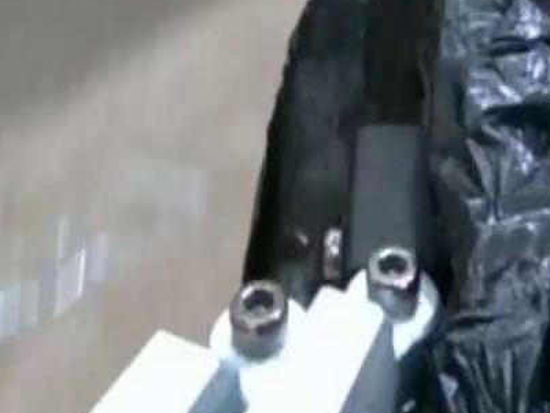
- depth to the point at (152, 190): 49.7 centimetres
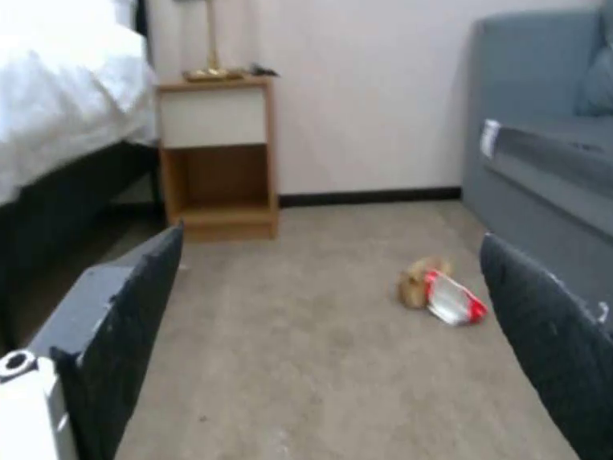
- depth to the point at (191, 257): 136.8 centimetres
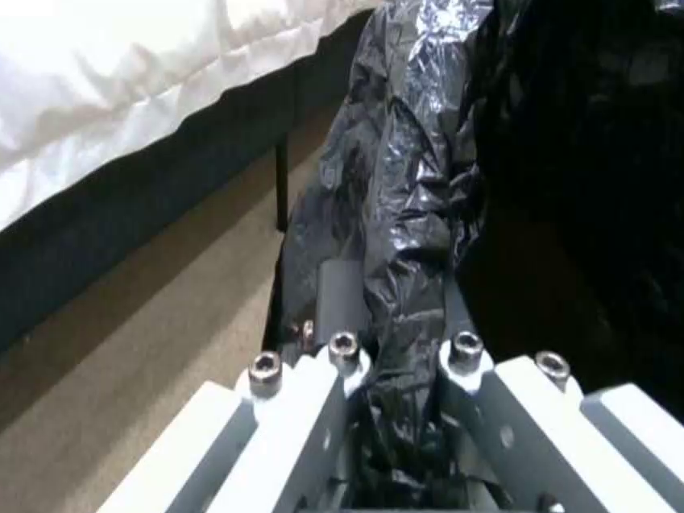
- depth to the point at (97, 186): 42.2 centimetres
